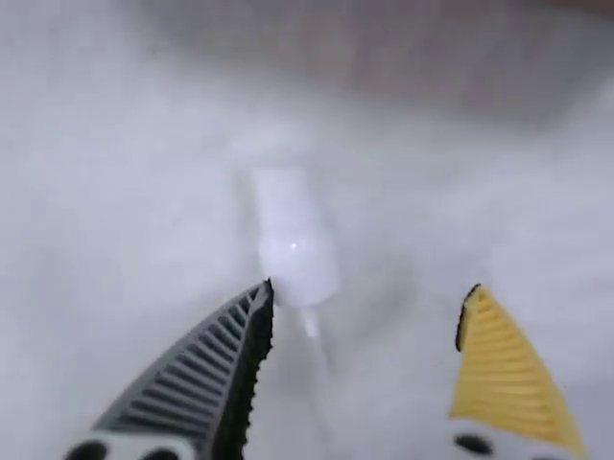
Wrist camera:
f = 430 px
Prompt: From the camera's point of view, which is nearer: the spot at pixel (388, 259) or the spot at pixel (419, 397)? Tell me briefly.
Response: The spot at pixel (388, 259) sits closer.

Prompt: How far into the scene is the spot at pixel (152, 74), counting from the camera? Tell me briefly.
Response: The camera is 11.6 cm from the spot at pixel (152, 74).

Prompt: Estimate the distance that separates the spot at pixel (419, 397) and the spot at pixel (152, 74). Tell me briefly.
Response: Around 14.2 cm, point to point.

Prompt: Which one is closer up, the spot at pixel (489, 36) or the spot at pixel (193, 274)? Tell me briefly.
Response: The spot at pixel (489, 36) is closer.

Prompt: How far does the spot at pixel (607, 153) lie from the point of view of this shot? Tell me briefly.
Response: About 13.1 cm.

